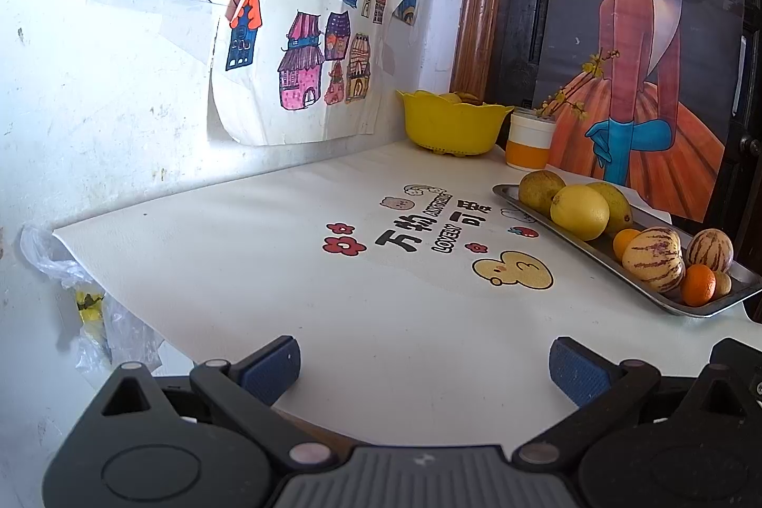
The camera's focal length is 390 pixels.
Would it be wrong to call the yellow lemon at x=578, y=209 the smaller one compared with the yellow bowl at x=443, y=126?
no
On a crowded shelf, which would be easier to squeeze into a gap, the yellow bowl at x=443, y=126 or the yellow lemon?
the yellow lemon
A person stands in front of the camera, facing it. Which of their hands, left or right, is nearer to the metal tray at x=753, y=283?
left
